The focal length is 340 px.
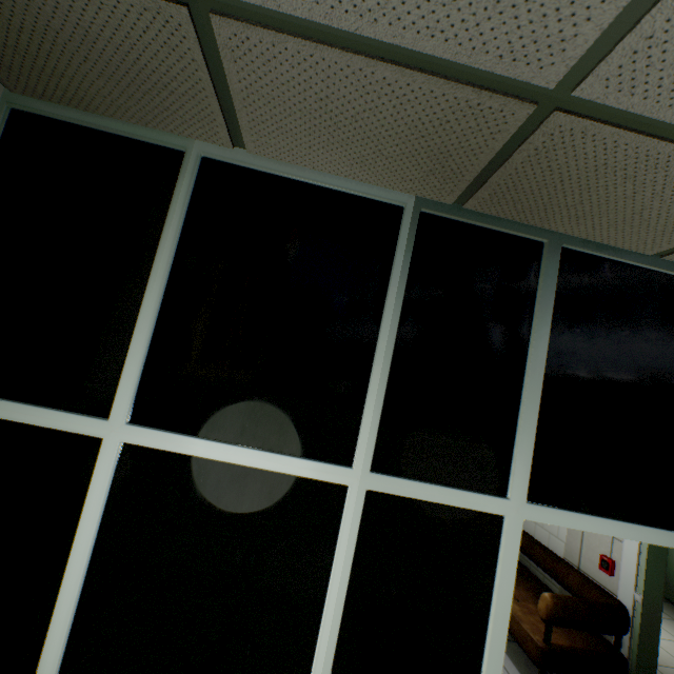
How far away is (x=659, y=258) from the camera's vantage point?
63.8 inches

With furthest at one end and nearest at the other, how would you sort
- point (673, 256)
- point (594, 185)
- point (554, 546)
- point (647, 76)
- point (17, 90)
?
point (554, 546), point (673, 256), point (17, 90), point (594, 185), point (647, 76)

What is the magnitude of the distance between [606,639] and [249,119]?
4992 millimetres

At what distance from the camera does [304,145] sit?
53.5 inches

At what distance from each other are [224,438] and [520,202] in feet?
5.20

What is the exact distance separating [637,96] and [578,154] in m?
0.23

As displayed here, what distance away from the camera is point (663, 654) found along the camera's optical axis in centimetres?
403

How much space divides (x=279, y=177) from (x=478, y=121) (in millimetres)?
842

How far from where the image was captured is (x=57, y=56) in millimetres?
1168

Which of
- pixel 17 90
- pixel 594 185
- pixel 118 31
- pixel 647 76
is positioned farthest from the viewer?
pixel 17 90

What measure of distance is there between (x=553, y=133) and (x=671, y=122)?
0.28m

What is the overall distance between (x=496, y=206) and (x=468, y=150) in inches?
15.5

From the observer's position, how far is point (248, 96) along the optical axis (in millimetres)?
1164

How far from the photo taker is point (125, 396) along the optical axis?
4.41 feet

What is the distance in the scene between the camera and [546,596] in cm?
293

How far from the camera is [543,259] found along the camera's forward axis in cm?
157

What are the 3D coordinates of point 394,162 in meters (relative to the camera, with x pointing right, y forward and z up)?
(0.23, 1.34, 0.69)

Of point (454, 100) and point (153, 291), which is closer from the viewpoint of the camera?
point (454, 100)

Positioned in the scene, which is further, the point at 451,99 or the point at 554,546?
the point at 554,546

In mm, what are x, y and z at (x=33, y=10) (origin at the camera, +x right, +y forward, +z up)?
(-909, 1009, 979)

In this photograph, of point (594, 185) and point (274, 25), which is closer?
point (274, 25)

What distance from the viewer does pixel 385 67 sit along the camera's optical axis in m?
0.95

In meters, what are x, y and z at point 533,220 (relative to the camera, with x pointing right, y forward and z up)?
(0.89, 1.54, 0.53)
